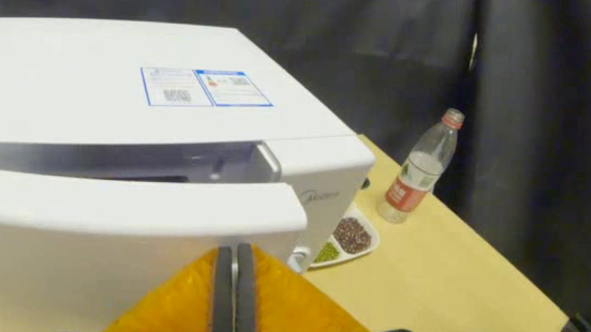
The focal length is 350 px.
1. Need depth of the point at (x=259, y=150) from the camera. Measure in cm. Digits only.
20.0
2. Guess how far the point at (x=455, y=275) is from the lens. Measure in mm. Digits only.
506
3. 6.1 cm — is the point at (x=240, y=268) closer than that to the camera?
No.
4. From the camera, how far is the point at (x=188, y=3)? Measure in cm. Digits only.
49.9
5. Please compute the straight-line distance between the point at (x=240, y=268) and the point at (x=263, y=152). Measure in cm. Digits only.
8.8
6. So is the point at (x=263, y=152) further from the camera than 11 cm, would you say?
Yes.
